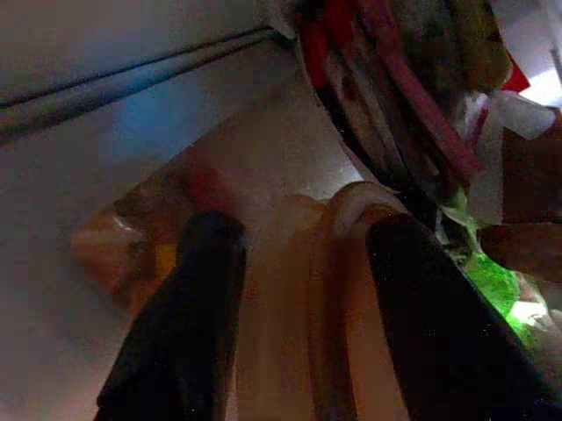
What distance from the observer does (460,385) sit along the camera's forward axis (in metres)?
0.054

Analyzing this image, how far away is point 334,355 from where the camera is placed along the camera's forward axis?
7.9 centimetres

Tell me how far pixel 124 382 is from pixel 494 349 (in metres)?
0.058

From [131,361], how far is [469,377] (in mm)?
53

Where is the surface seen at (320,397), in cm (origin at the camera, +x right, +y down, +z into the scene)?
(0.7, 4.0, 7.5)

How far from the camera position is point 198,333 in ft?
0.201

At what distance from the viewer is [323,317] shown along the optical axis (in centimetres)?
8.3

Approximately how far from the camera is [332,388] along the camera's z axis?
75mm

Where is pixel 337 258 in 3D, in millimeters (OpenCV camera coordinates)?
(13, 13, 92)

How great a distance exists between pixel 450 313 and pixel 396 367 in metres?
0.017

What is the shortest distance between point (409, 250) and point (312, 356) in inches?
1.27

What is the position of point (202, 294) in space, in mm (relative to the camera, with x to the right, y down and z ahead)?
(-16, 16, 66)

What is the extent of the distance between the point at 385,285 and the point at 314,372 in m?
0.025

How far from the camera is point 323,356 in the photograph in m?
0.078

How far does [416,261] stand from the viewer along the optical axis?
0.240ft

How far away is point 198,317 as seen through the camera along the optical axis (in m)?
0.063

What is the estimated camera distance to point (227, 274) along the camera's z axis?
73 mm
